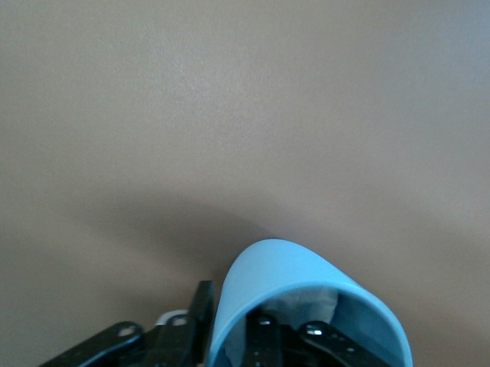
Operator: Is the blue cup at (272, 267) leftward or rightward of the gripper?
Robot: Right
